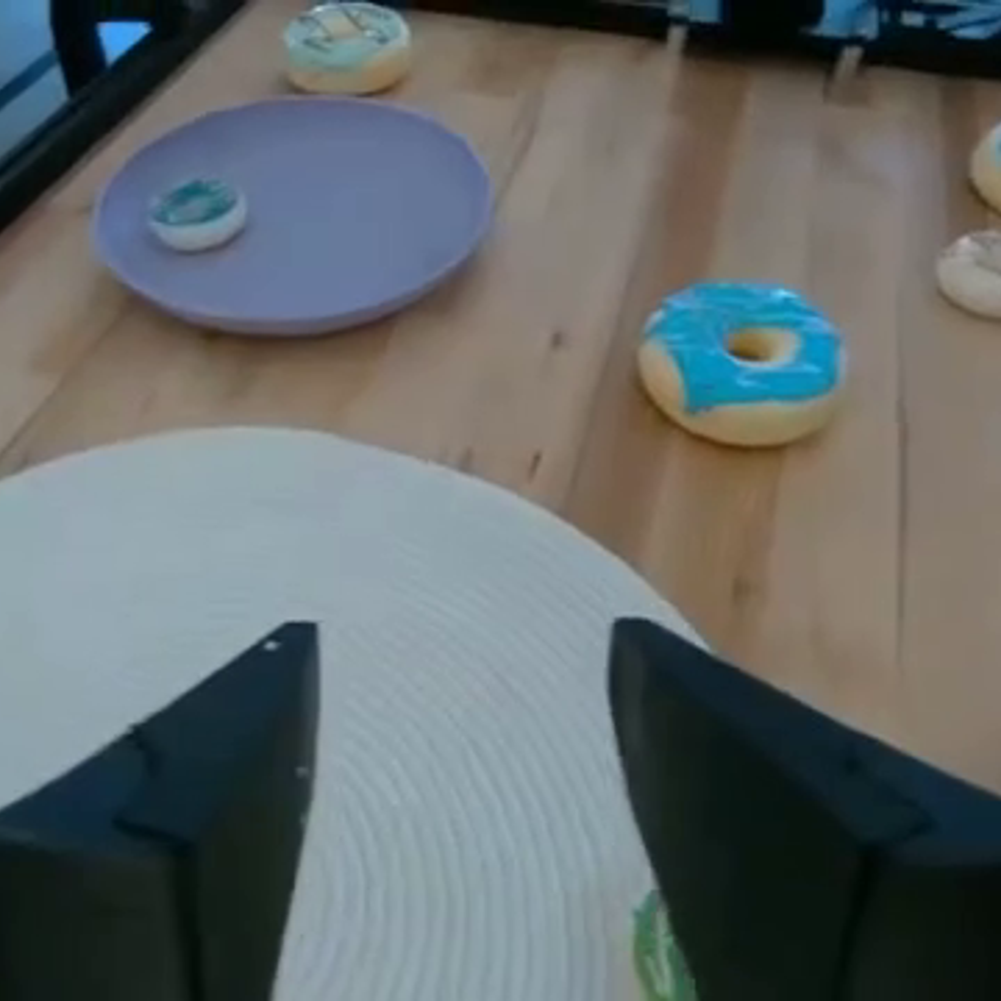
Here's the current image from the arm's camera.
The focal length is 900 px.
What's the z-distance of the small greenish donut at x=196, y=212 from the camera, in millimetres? Close to 450 mm.
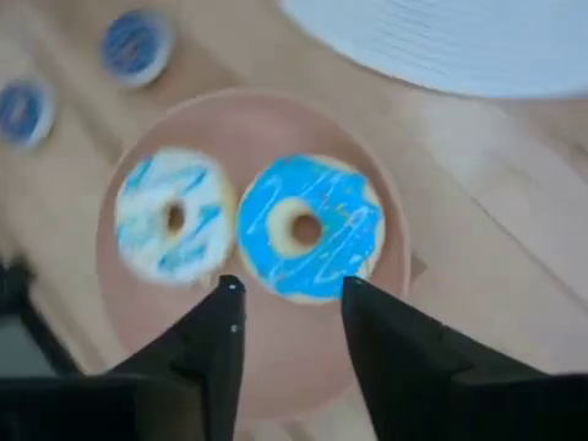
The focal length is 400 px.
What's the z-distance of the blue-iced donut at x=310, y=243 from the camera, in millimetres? Close to 210 mm.
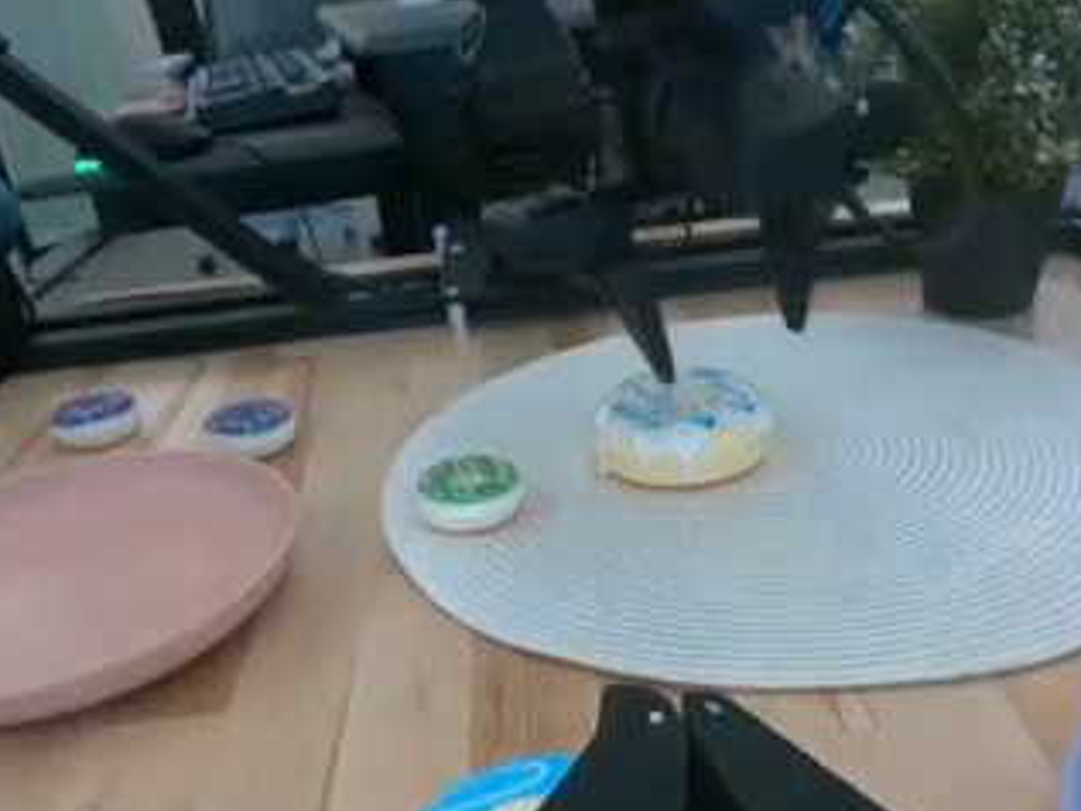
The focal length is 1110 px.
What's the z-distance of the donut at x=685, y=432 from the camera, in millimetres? Close to 501 mm.
